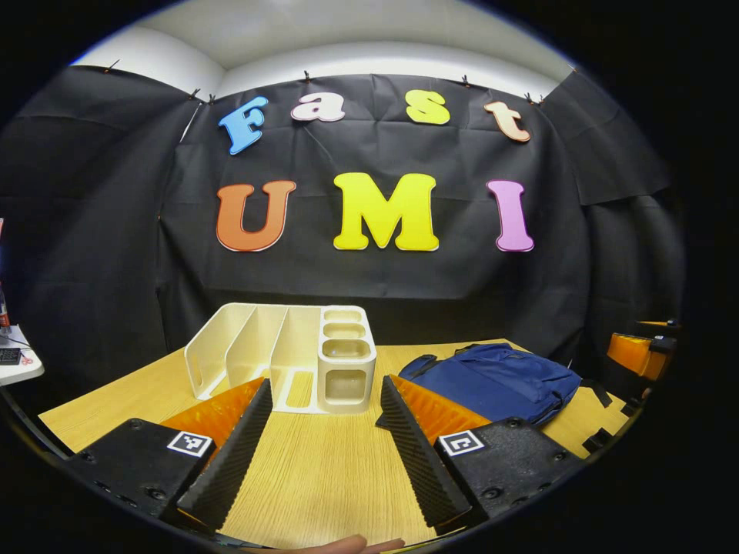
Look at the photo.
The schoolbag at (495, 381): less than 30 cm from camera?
Nope
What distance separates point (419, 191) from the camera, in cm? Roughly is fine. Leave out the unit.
76
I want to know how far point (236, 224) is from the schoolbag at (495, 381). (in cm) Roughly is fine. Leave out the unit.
91
